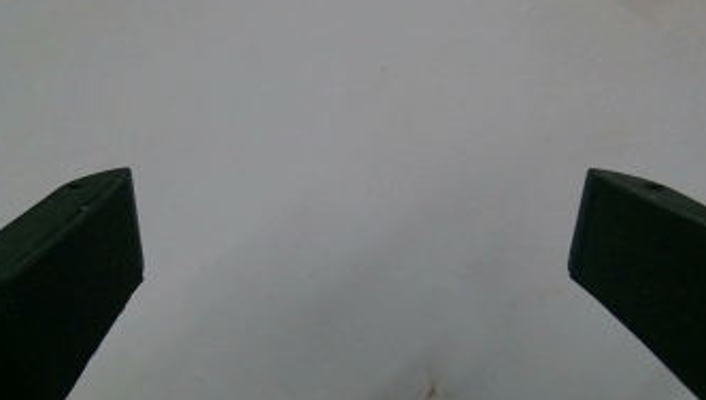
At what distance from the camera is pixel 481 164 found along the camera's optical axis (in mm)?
186

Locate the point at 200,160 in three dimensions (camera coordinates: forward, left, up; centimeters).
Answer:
(20.9, 7.0, 1.8)

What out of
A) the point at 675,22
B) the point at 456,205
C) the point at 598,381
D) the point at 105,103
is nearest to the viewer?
the point at 598,381

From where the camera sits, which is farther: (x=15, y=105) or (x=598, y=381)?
(x=15, y=105)

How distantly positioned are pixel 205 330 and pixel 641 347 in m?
0.143

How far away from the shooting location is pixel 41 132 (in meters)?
0.237

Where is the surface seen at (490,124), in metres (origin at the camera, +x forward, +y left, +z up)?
(0.196, -0.057, 0.032)

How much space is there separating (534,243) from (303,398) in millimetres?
95

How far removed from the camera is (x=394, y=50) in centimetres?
22.7

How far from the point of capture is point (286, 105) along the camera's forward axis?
0.218m

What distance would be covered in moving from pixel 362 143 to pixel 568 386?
115 mm

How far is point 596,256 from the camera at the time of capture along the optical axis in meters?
0.098

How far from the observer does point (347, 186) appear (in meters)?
0.190

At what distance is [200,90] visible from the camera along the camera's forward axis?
0.233 m

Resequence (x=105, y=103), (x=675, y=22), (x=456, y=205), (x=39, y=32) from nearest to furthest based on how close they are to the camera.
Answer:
1. (x=456, y=205)
2. (x=675, y=22)
3. (x=105, y=103)
4. (x=39, y=32)

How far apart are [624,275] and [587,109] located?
0.121 metres

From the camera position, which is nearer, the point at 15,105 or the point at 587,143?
the point at 587,143

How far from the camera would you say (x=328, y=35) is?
0.240m

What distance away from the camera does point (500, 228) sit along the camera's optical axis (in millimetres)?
172

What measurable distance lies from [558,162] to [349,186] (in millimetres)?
81

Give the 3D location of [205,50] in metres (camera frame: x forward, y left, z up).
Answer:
(0.250, 0.083, 0.084)

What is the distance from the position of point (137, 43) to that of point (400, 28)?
0.512ft

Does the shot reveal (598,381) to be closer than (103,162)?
Yes
